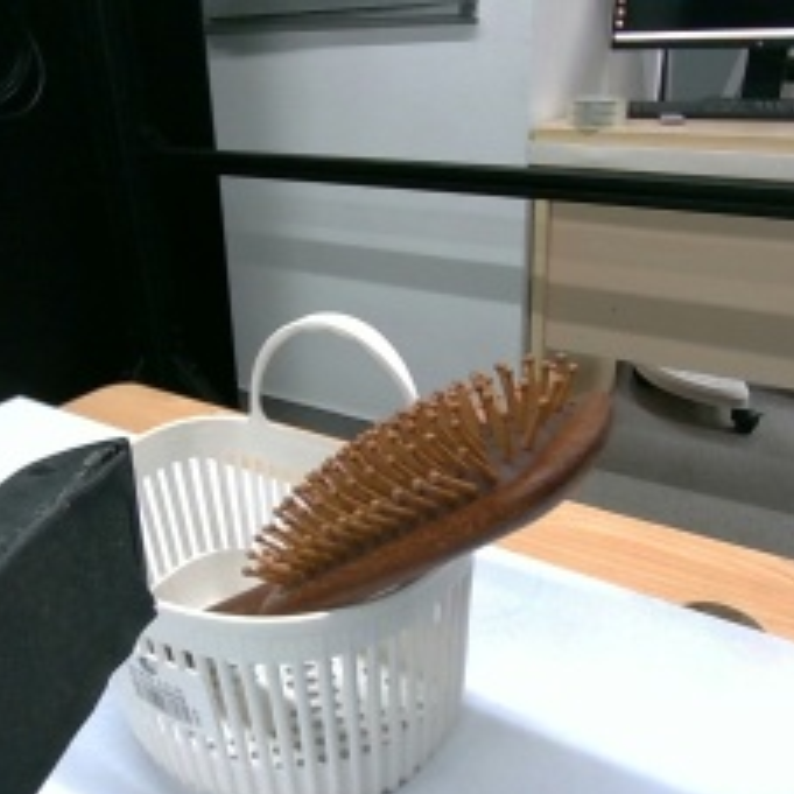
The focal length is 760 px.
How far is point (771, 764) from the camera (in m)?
0.29
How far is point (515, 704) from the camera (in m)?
0.32
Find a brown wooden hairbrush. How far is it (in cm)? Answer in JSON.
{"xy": [466, 463], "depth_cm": 19.7}
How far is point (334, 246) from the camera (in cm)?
162.6
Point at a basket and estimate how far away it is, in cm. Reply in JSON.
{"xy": [288, 708], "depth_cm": 24.1}
